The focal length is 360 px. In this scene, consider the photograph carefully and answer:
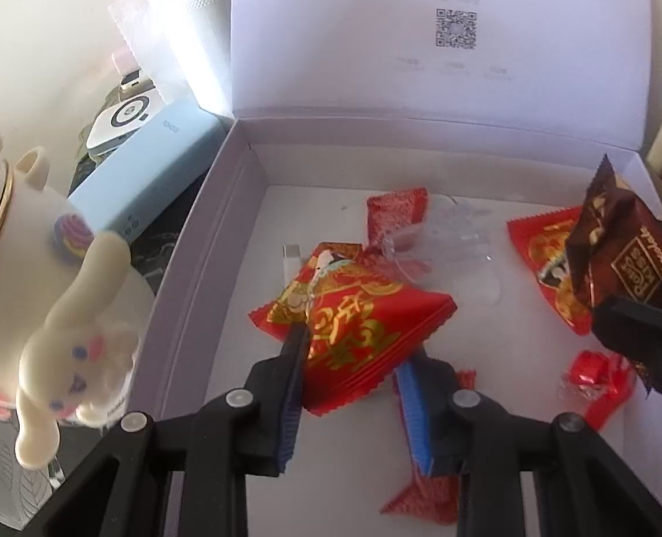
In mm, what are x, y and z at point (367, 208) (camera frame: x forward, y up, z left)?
(197, 33, -20)

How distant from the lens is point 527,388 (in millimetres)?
143

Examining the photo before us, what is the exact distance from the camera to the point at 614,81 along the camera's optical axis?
11.5cm

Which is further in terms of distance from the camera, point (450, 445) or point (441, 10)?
point (441, 10)

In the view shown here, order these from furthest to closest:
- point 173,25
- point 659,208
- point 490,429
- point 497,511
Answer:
point 173,25 > point 659,208 > point 490,429 > point 497,511

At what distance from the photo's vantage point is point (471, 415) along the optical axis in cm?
7.2

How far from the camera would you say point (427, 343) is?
0.16m

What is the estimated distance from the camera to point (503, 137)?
150 mm

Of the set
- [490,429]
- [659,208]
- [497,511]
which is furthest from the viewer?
[659,208]

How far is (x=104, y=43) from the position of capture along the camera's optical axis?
0.903ft

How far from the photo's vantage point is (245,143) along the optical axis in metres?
0.18

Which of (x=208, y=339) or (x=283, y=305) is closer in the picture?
(x=283, y=305)

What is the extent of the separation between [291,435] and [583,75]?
18.9cm

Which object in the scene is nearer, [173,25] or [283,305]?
[283,305]

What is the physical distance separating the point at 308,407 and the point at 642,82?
0.690ft

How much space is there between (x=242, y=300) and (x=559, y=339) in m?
0.16

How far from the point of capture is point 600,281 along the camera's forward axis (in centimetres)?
7.6

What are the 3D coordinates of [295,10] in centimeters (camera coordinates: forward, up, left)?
(13.6, 12.1, 1.9)

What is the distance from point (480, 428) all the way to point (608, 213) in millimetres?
67

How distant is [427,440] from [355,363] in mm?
30

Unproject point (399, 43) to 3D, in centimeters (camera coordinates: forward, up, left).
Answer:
(13.5, 10.1, -3.0)

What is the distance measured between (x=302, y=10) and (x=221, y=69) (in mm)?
74

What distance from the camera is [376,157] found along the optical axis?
0.18 meters
